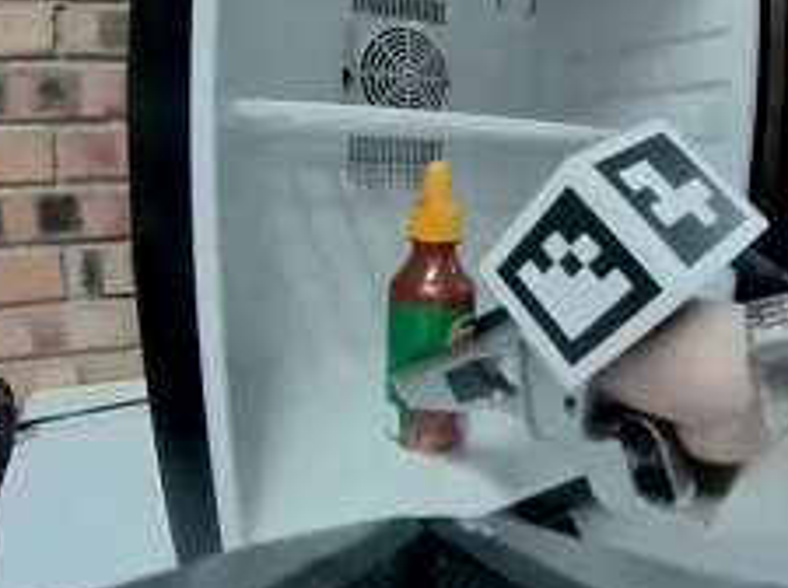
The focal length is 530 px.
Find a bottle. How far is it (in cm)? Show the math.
Position in the image: (432, 295)
Endpoints: (420, 449), (443, 163)
Size in pixels = sqrt((443 - 420)^2 + (449 - 163)^2) = 287 px
Actual size: about 17.7 cm
Depth = focal length * actual size / size in pixels = 530 * 17.7 / 287 = 32.7 cm
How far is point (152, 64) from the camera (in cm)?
16.4
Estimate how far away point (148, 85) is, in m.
0.165
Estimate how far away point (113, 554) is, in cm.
28.4
